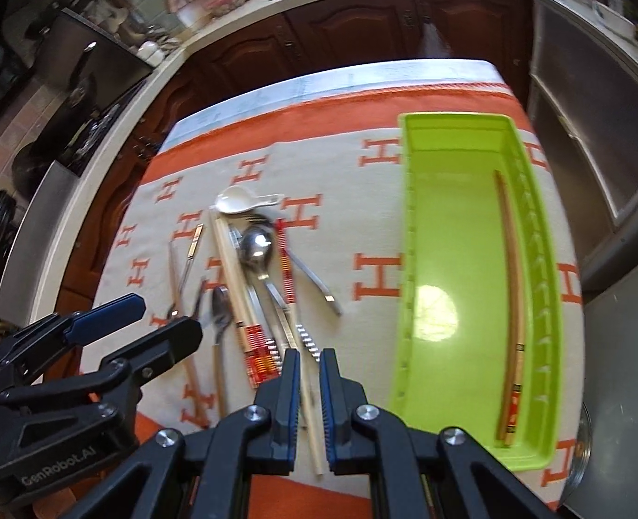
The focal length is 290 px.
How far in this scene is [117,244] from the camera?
0.428 m

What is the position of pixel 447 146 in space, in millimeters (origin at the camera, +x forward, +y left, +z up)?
(266, -137, 122)

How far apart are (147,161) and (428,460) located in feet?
2.620

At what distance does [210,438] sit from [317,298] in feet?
0.619

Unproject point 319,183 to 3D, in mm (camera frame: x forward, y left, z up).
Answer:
(309, -1, 85)

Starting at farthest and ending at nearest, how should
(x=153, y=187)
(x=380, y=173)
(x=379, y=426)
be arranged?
(x=153, y=187) → (x=380, y=173) → (x=379, y=426)

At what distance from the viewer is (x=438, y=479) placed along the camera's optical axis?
5.7cm

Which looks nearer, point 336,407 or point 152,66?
point 336,407

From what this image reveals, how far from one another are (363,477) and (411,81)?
1.566ft

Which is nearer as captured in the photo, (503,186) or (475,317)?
(475,317)

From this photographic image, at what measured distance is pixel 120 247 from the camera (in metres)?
0.419

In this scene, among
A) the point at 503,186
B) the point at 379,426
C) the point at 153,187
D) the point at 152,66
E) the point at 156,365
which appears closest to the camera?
the point at 379,426

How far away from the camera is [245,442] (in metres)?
0.063

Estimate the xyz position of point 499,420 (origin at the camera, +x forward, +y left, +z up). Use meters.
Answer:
(0.154, -0.136, -0.115)

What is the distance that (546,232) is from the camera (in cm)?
16.2

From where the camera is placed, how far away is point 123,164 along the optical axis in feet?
1.775

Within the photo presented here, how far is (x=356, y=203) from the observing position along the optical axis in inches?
11.06

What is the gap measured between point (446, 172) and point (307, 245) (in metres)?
0.161

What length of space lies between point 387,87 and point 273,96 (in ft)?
0.666

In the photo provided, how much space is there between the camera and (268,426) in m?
0.072

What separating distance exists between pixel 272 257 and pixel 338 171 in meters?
0.120

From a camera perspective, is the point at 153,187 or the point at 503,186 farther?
the point at 153,187

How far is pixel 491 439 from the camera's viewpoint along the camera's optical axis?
0.151 m
